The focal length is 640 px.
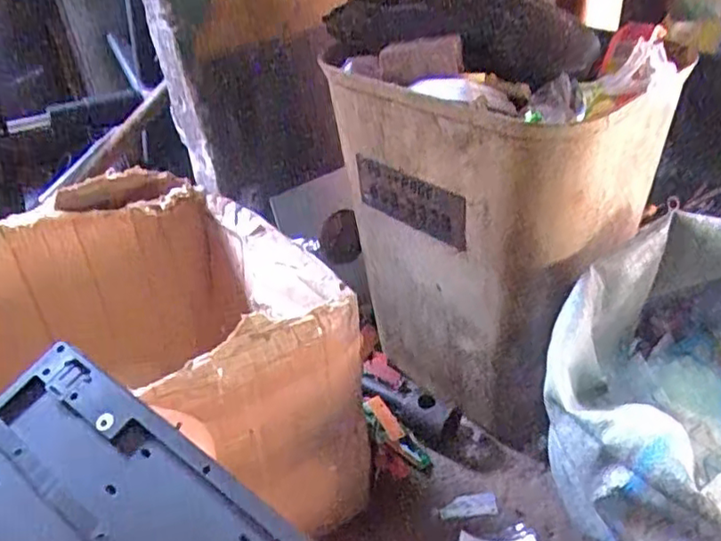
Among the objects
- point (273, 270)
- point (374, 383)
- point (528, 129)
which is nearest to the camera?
point (528, 129)

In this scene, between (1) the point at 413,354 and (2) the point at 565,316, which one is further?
(1) the point at 413,354

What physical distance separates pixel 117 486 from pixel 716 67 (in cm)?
117.7

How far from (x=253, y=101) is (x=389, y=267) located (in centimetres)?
27.7

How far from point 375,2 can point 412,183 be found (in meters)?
0.21

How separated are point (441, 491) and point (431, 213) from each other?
0.39m

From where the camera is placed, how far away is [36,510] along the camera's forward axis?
13.97 inches

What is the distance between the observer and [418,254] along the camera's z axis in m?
0.79

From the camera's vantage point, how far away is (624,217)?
2.316 ft

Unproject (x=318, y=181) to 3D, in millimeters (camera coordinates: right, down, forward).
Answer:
(-69, -146, 1047)

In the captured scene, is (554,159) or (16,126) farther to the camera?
(16,126)

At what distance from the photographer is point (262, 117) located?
2.776 feet

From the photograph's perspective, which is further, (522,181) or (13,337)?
(13,337)

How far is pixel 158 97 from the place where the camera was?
1.06 meters

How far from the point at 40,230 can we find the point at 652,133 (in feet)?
2.21

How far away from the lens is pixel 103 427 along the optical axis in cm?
37.2

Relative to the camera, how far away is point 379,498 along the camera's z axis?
879mm

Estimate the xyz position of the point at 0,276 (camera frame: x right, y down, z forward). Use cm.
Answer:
(-41.6, 0.7, 74.2)

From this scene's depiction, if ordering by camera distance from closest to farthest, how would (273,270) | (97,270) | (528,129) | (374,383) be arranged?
(528,129), (273,270), (97,270), (374,383)

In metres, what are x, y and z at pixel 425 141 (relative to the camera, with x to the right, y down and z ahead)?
(0.066, -0.131, 0.650)

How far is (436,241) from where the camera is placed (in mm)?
753

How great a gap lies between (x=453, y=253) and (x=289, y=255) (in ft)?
0.62

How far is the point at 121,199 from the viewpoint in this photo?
0.80 meters
